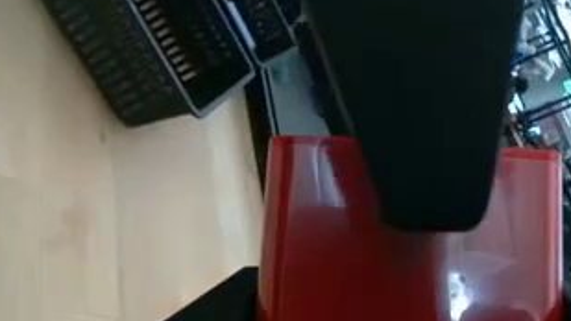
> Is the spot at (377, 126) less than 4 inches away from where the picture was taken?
Yes
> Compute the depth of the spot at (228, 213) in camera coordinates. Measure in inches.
16.9
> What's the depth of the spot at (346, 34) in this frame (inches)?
2.6
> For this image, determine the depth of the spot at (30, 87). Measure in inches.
12.3
